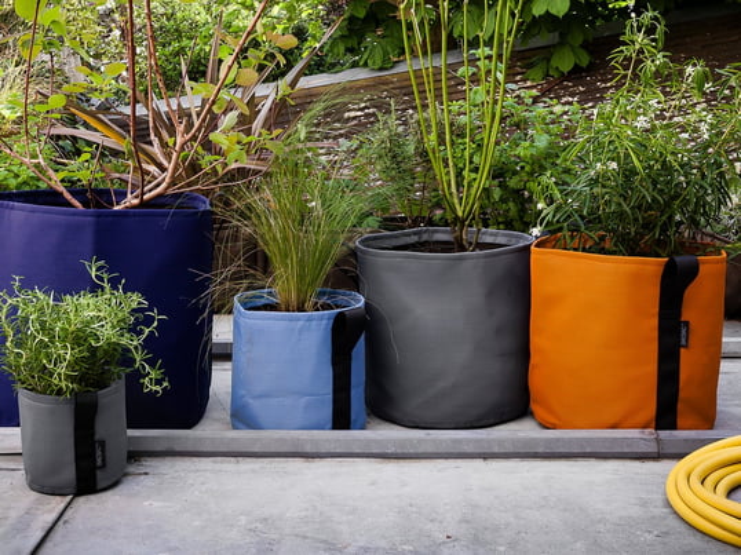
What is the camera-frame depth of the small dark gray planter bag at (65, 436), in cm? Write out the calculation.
Edges: (78, 393), (78, 494)
Real size across the view ≈ 21.3 cm
Apparent size = 494 - 393 = 101 px
Focal length ≈ 800 px
Depth = focal length * real size / apparent size = 800 * 21.3 / 101 = 168.7 cm
